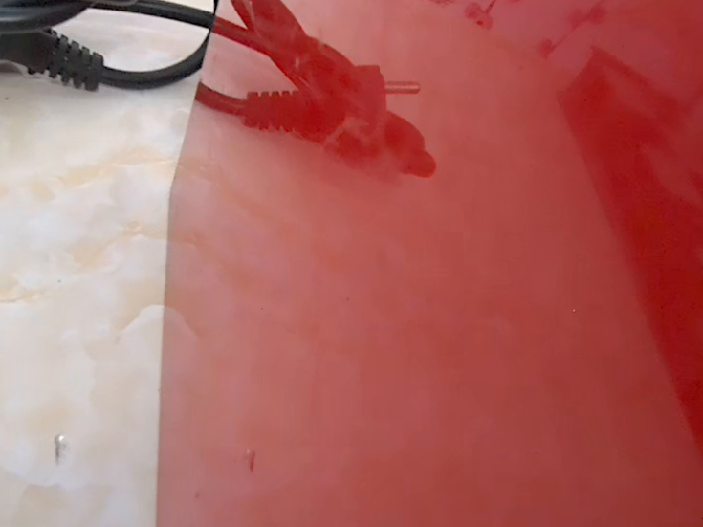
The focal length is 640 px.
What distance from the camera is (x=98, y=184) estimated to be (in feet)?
0.735

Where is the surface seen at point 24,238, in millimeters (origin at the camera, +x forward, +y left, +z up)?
(201, 107, 7)

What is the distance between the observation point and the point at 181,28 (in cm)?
29.3

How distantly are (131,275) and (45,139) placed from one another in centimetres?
6.6

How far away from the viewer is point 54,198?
0.214 meters

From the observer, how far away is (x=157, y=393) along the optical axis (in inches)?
7.27

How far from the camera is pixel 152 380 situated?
0.187m

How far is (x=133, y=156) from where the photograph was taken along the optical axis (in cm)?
23.7

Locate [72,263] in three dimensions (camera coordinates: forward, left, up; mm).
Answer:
(201, 91, 0)

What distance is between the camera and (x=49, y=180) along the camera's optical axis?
21.8 centimetres

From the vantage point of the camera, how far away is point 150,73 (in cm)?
26.1

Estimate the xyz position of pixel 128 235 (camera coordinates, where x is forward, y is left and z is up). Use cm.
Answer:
(21.5, 7.7, 0.9)

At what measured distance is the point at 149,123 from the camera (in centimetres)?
25.0
